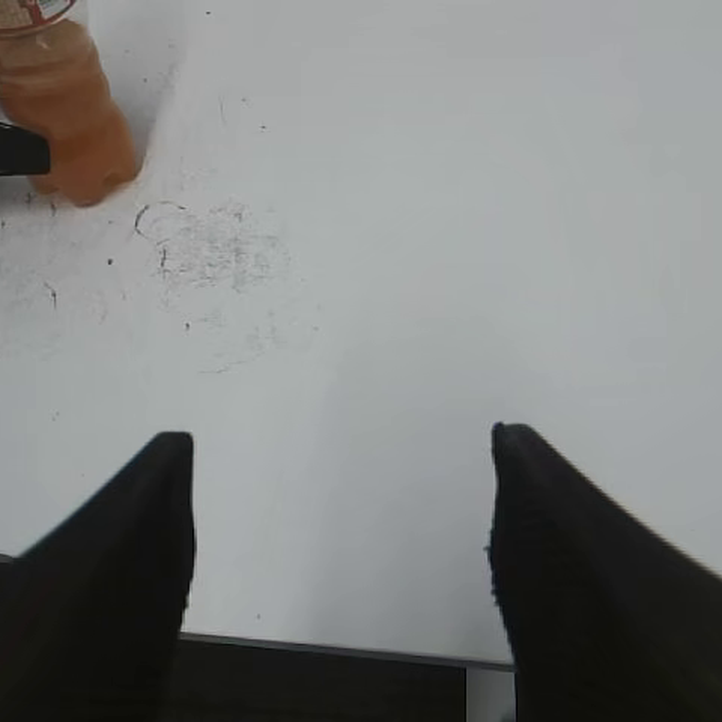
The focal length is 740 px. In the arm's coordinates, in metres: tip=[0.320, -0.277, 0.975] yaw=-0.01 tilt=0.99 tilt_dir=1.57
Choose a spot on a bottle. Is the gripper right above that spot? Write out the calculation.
Bottle: at (57, 104)
Going straight down, the gripper lands at: (346, 677)
Offset right in the image ≈ -0.134 m
Offset up in the image ≈ 0.239 m
Image right, in the arm's axes = (cos(yaw), sin(yaw)) = (cos(-0.01), sin(-0.01)) = (1.000, -0.010)
Image up, in the arm's axes = (-sin(yaw), cos(yaw)) = (0.010, 1.000)
Move = offset right · image right + offset up · image up = -0.134 · (1.000, -0.010) + 0.239 · (0.010, 1.000) = (-0.132, 0.240) m
Target = tip + move = (0.320, -0.277) + (-0.132, 0.240) = (0.188, -0.037) m
Distance to move = √((-0.132)² + 0.240²) = 0.274 m
Lined up (within 0.02 m)? 0.274 ≥ 0.02, so no
